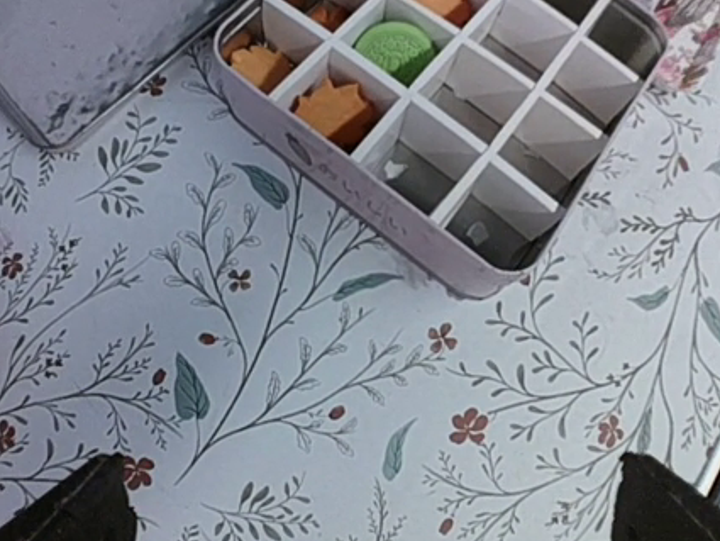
If this photo were rotated 90 degrees clockwise, would the lid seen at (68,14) be above or below the green cookie? Answer in JSON. Answer: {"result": "above"}
If the image gets a direction arrow showing which way the lid must move to reach the gripper, does it point left or right? Answer in JSON. Answer: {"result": "right"}
Moving the grey divided box seen at (471,167) away from the photo's centre by pulling: which side is the puller on, left or right? Answer in JSON. Answer: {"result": "right"}
